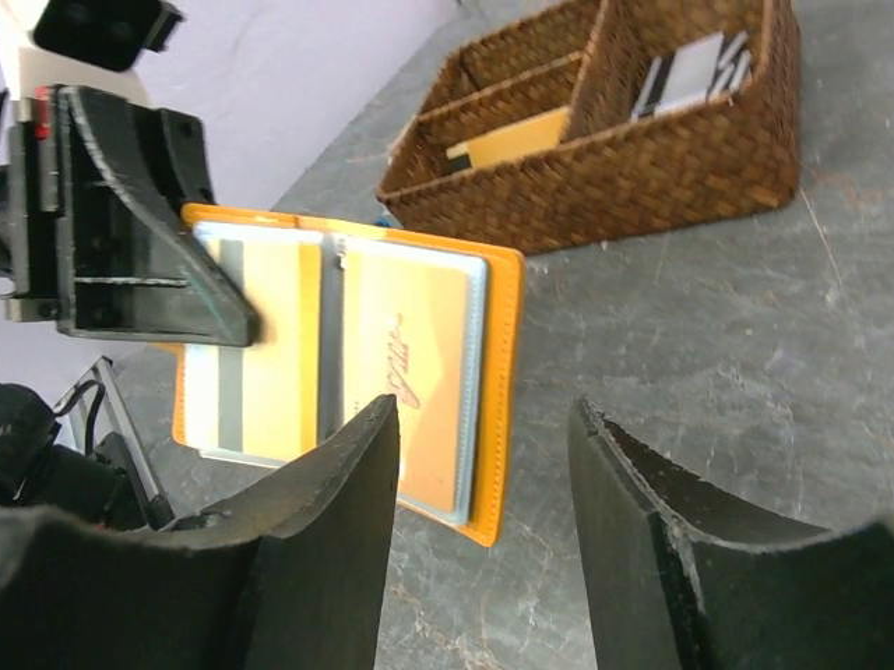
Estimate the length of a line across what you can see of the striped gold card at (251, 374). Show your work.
Physical size ≈ 9.4 cm
Endpoints: (244, 461), (263, 227)
Apparent size = √((263 − 244)² + (461 − 227)²) = 235 px
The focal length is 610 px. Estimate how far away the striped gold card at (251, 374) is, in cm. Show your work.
Distance from the camera = focal length × physical size / apparent size = 610 × 9.4 / 235 = 24.4 cm
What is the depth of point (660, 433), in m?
0.290
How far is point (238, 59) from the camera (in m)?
0.758
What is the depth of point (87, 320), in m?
0.245
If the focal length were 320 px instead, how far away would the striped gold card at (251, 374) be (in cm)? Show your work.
Distance from the camera = focal length × physical size / apparent size = 320 × 9.4 / 235 = 12.8 cm
